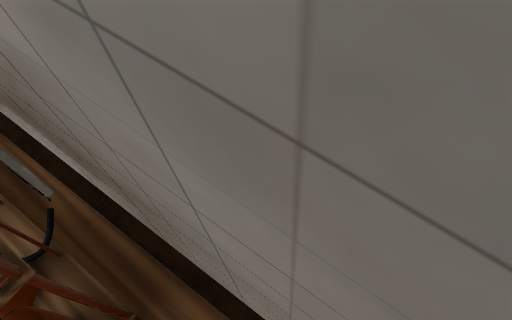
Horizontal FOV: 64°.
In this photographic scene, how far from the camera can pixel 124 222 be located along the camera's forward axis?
2120 mm

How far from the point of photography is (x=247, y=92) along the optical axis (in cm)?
17.2

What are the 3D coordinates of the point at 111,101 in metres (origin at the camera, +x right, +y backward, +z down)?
(-0.116, -0.330, -0.047)

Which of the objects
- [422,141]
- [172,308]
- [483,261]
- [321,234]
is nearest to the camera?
[422,141]

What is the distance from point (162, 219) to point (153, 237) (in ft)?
4.49

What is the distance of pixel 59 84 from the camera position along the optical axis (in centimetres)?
41.0

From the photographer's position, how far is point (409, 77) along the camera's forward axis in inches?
4.25

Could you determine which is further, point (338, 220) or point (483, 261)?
point (338, 220)

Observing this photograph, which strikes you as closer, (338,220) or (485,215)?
(485,215)

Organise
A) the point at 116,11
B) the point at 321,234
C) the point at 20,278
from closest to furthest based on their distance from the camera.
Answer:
1. the point at 116,11
2. the point at 321,234
3. the point at 20,278

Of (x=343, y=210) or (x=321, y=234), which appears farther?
(x=321, y=234)

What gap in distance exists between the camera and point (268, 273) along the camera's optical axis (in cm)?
48.5

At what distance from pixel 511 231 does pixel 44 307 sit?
1.13m

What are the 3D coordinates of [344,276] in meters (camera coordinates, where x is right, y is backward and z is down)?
(0.063, -0.291, 0.083)

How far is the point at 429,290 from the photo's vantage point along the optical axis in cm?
21.1

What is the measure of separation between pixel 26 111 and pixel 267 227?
2.375ft

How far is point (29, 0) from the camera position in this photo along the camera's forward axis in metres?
0.26

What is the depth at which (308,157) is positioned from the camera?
0.597 ft

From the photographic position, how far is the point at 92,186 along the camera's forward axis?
223.2 cm

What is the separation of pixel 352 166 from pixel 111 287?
3.592 ft

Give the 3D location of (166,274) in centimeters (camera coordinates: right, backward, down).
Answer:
(-24.4, -111.7, 31.2)

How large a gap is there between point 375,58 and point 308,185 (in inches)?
4.09

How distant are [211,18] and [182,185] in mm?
279
